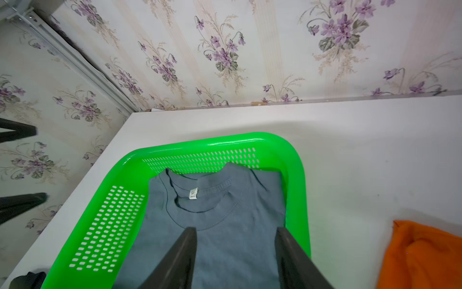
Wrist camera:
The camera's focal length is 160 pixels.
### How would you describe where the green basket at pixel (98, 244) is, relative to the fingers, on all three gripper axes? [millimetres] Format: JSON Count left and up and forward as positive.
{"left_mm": 241, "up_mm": -190, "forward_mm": 119}

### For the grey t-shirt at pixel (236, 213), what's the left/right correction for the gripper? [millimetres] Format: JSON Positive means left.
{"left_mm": -5}

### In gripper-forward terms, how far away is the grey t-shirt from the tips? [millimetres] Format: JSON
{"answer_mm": 121}

